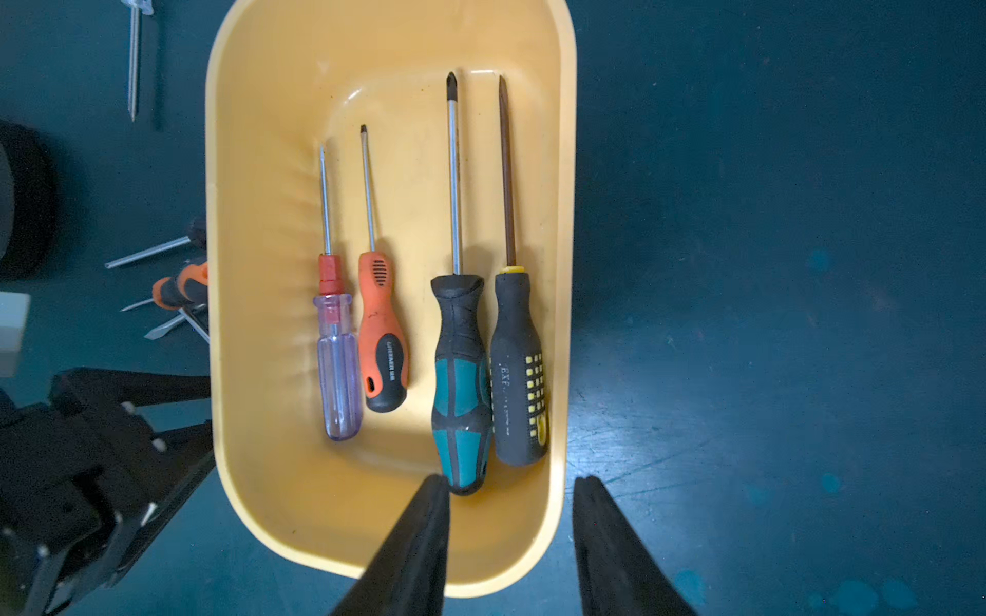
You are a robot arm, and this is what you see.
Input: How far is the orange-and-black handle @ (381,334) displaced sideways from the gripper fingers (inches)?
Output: That's 2.8 inches to the left.
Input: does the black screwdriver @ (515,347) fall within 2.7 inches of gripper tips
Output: no
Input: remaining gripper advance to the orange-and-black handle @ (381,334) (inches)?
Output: Estimated 4.2 inches.
